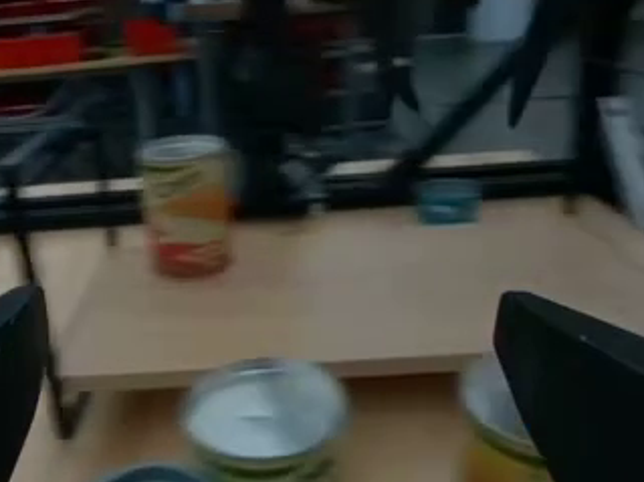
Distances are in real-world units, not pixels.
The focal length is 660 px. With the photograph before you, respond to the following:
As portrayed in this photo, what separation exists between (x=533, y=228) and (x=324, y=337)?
0.239m

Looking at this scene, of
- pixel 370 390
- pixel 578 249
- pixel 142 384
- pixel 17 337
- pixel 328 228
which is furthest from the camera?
pixel 328 228

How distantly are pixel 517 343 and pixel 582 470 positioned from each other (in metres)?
0.021

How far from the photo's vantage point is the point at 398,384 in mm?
453

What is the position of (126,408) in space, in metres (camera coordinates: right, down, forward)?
(-0.131, 0.112, 0.428)

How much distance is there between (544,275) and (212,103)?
375 millimetres

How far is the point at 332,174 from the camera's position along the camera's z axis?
30.83 inches

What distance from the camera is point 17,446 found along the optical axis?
0.089 meters

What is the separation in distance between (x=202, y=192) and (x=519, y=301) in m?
0.387

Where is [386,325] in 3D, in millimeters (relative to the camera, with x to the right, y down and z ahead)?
(40, 54, 436)

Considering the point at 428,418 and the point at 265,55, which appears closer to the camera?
the point at 428,418

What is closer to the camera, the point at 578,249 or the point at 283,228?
the point at 578,249

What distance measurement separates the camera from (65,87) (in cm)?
328.3

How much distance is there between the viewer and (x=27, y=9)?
10.614ft

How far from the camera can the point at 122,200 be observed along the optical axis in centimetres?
76.1

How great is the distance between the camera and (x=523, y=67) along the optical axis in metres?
0.371

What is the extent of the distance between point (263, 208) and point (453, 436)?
37.8 cm

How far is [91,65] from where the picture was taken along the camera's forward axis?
292.2cm

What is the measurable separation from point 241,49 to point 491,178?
13.00 inches

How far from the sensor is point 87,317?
0.449 meters

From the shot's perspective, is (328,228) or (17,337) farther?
(328,228)

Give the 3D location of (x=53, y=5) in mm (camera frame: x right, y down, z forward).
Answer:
(-1430, -1264, 3275)

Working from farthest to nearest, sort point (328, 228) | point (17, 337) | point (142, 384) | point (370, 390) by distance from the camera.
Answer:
point (328, 228) > point (370, 390) > point (142, 384) > point (17, 337)
